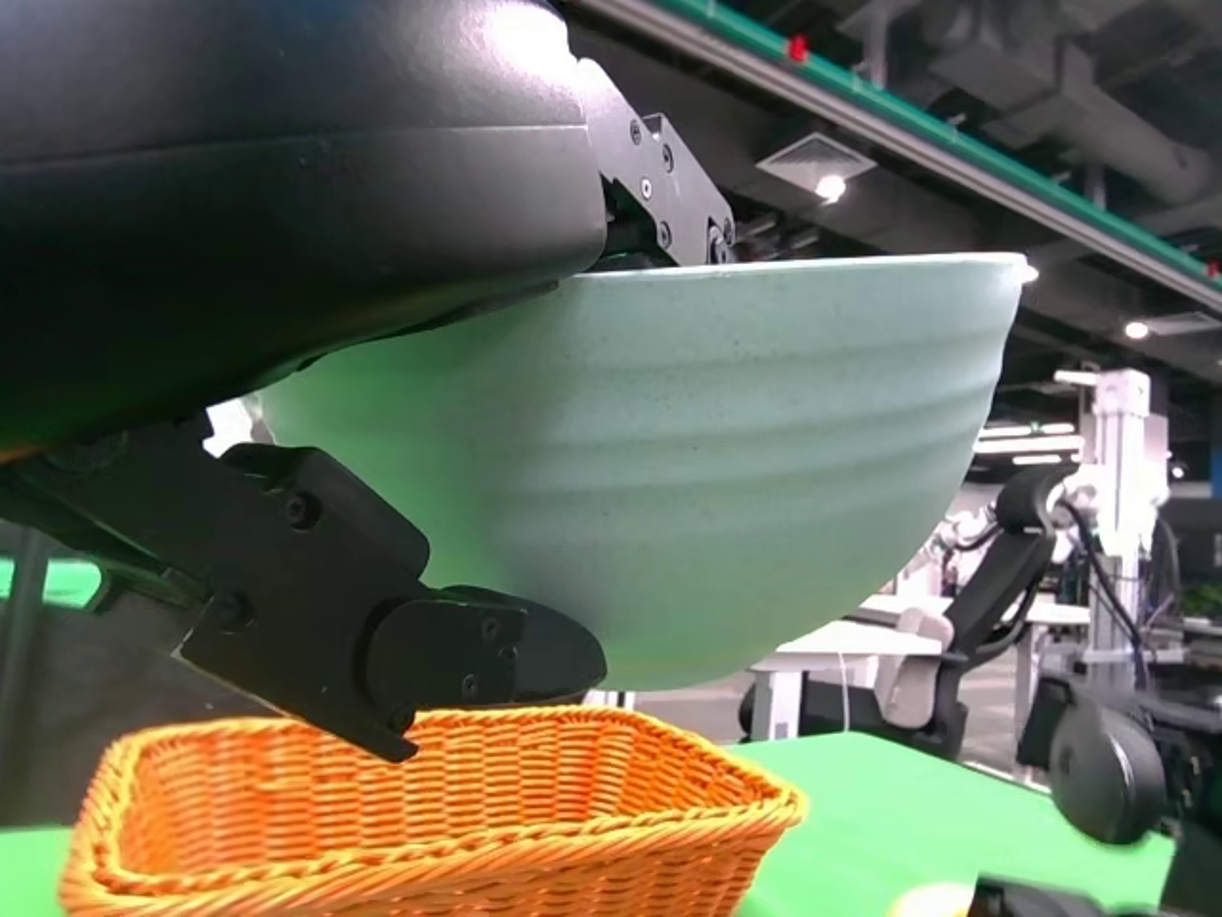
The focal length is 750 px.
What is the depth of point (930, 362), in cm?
13.7
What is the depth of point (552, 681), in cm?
13.8
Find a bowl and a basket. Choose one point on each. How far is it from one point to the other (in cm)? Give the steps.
Bowl: pixel (694, 459), depth ≈ 12.9 cm
Basket: pixel (604, 768), depth ≈ 44.9 cm
Difference in the image plane ≈ 18.8 cm
Depth difference = 44.9 − 12.9 = 32.0 cm
Distance = √(difference in the image plane² + depth difference²) = √(18.8² + 32.0²) = 37.1 cm
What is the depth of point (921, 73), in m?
3.716
